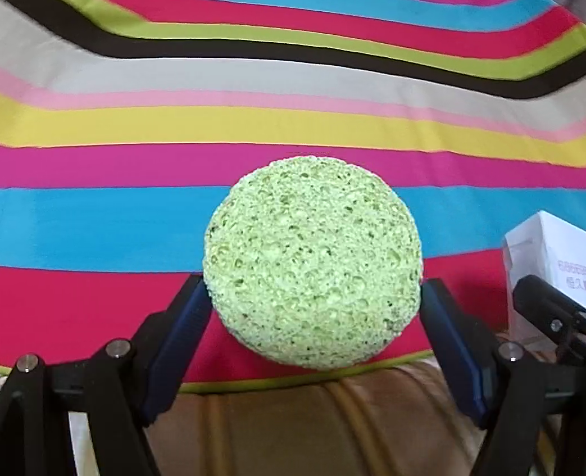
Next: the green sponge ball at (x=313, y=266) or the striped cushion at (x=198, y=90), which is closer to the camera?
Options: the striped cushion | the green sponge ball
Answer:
the green sponge ball
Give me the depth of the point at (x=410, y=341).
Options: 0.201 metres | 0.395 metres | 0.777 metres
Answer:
0.201 metres
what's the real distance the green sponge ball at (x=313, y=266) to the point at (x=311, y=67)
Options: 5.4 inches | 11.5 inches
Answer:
11.5 inches
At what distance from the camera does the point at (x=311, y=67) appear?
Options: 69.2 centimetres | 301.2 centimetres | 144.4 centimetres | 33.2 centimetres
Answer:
33.2 centimetres
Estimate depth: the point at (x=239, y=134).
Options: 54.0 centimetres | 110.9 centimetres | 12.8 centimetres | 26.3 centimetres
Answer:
26.3 centimetres
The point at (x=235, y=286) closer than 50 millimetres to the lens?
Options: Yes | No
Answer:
No
